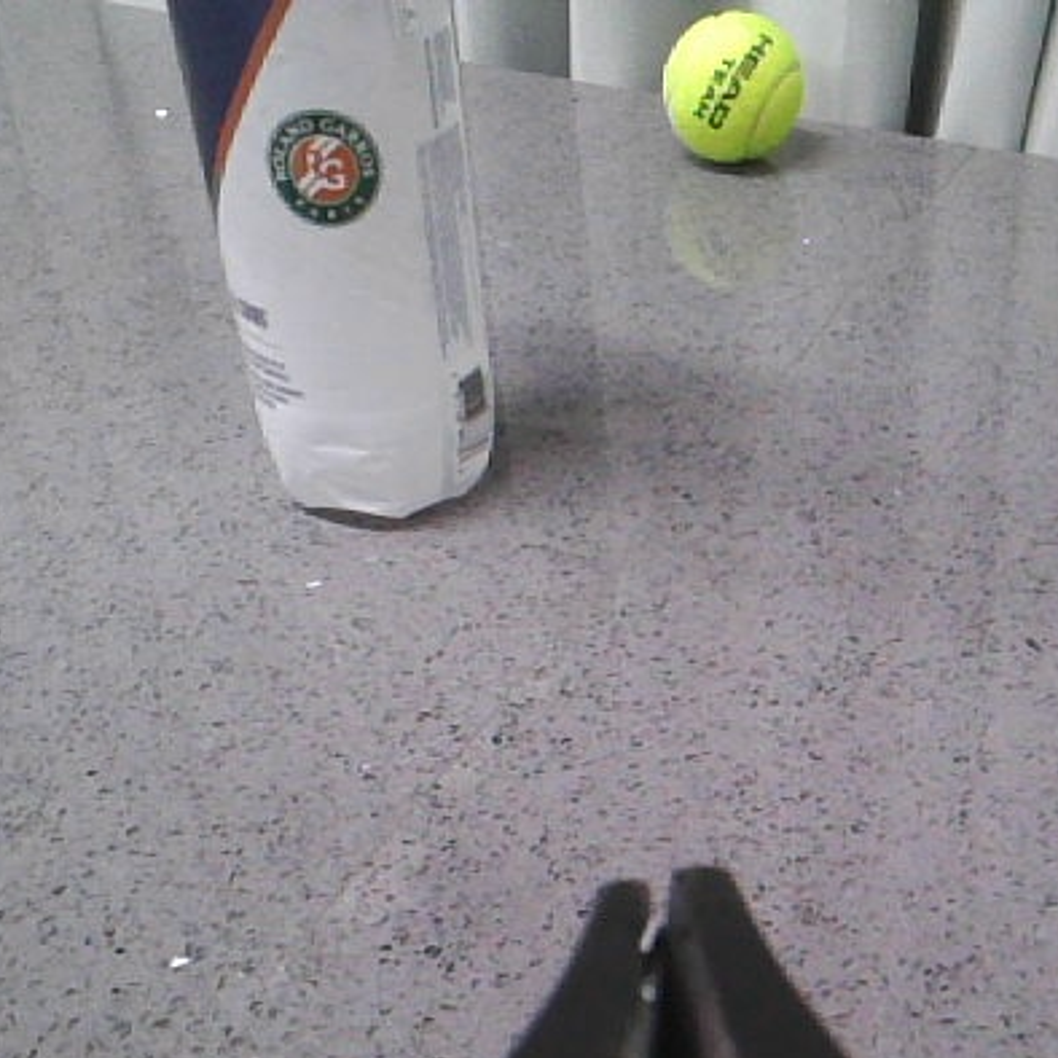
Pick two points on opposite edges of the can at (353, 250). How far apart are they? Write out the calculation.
Physical span ≈ 7.0 cm
Opposite edges: (224, 266), (477, 235)
Span in the image = √((477 - 224)² + (266 - 235)²) = 255 px
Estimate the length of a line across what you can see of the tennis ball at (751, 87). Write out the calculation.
Physical span ≈ 6.4 cm
Opposite edges: (664, 87), (804, 87)
Span in the image = 804 - 664 = 140 px
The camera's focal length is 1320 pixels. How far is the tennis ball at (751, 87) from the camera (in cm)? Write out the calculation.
Depth = focal length × physical span / span in the image = 1320 × 6.4 / 140 = 60.3 cm
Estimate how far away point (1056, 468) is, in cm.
43.8
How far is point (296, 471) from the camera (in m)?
0.403
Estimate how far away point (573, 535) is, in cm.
41.1
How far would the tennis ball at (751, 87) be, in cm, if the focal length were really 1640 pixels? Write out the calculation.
Depth = focal length × physical span / span in the image = 1640 × 6.4 / 140 = 75.0 cm
